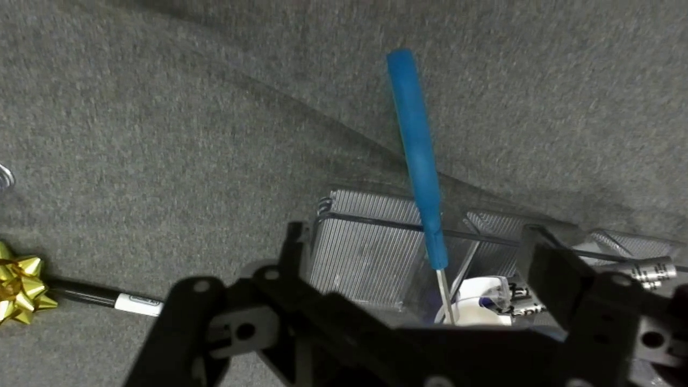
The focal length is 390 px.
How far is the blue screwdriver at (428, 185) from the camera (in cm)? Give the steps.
True size ≈ 1.3 cm
Endpoints: (413, 189), (438, 184)
Apparent size = √((438 − 413)² + (189 − 184)²) = 25 px
Depth = focal length × true size ÷ apparent size = 390 × 1.3 ÷ 25 = 20.3 cm
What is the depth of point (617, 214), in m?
0.316
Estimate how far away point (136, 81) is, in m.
0.240
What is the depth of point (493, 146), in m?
0.278
